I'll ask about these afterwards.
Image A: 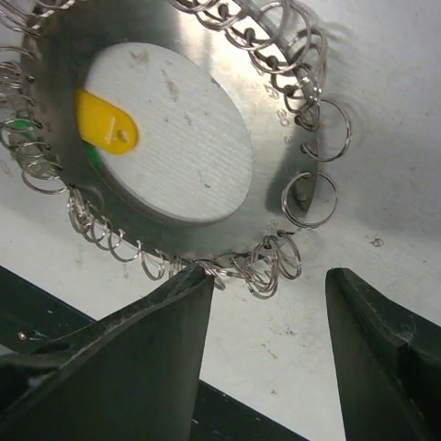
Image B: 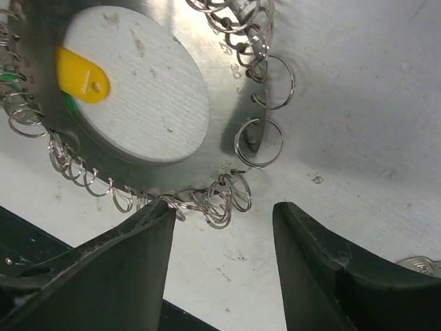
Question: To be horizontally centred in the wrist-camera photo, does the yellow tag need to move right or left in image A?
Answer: right

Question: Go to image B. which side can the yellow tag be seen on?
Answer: left

